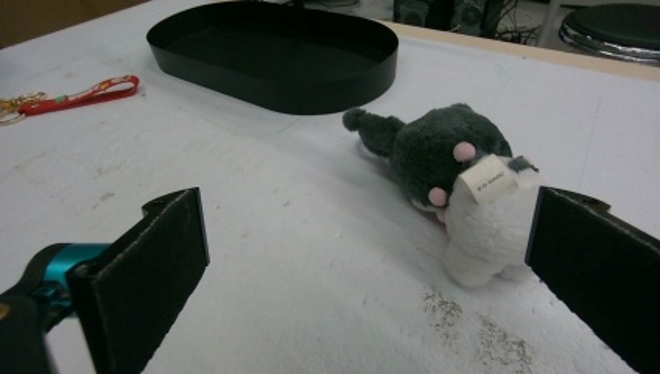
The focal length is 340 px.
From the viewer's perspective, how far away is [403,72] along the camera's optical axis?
1.086 feet

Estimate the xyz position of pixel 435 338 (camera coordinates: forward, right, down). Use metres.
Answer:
(0.150, 0.047, 0.068)

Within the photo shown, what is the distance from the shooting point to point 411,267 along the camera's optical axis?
176 mm

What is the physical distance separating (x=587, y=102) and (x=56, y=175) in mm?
420

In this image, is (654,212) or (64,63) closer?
(654,212)

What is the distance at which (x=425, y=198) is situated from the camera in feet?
0.584

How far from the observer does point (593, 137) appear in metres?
0.241

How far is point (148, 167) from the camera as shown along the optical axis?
0.826 ft

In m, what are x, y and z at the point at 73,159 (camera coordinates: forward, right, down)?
(0.265, -0.202, -0.021)

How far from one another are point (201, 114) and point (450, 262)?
24.2 cm

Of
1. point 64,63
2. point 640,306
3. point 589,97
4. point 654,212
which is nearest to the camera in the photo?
point 640,306

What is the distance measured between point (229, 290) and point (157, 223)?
0.115 metres

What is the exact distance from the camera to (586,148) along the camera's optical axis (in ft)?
0.765

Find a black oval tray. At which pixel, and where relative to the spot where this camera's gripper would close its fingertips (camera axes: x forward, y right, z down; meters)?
[326,89], offset (0.159, -0.012, -0.084)

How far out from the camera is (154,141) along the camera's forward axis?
0.905 ft

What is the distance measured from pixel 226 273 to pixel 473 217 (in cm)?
12.7

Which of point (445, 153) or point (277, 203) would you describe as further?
point (277, 203)

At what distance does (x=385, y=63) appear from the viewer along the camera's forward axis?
0.930 ft
